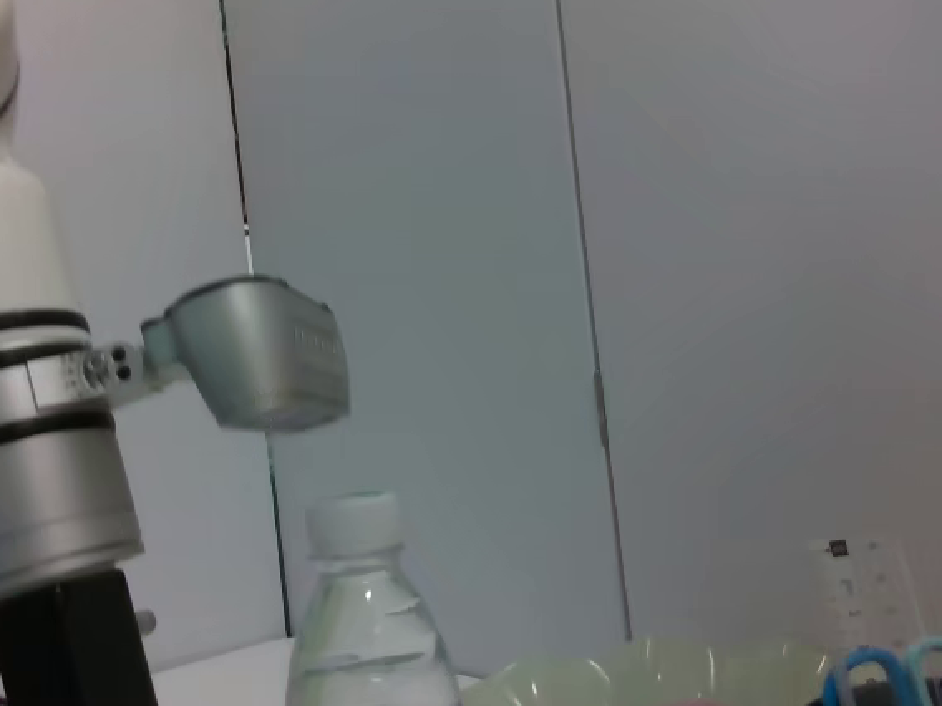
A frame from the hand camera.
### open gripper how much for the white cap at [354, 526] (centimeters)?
2.0 cm.

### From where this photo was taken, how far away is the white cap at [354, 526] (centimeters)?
32.7 cm.

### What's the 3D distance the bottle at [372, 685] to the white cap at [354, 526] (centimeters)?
5.0 cm.

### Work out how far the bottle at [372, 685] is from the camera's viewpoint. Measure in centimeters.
32.0 cm.

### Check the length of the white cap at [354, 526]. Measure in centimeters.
3.0 cm.

